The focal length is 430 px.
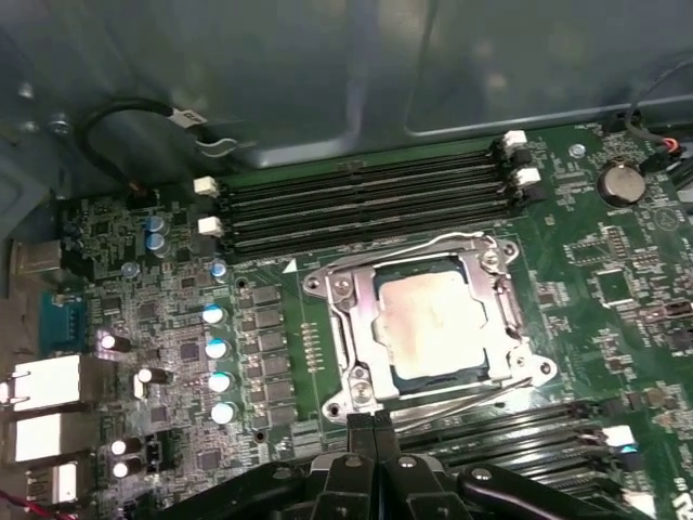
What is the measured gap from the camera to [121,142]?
0.17m

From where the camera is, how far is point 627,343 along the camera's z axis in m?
0.19

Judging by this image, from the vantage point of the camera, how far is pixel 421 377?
0.18 meters

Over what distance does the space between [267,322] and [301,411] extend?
4.0cm

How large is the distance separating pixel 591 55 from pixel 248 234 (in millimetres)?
168

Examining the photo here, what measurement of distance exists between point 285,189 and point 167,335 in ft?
0.28

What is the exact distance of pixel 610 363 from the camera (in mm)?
190

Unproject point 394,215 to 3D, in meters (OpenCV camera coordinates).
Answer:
(0.024, -0.024, 0.207)

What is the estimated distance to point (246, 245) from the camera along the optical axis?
0.20 m

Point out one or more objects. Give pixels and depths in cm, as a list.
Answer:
- green board (164, 291): 19.5 cm
- cpu cover (353, 314): 18.8 cm

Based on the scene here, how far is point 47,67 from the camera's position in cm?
13.7

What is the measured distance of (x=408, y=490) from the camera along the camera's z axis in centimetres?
9.7

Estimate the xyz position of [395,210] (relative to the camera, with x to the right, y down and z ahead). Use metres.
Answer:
(0.025, -0.026, 0.206)

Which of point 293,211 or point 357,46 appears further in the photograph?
point 293,211

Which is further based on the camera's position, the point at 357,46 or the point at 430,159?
the point at 430,159

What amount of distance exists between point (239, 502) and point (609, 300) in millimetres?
185

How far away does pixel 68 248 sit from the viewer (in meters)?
0.20

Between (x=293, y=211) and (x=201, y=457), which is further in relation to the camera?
(x=293, y=211)
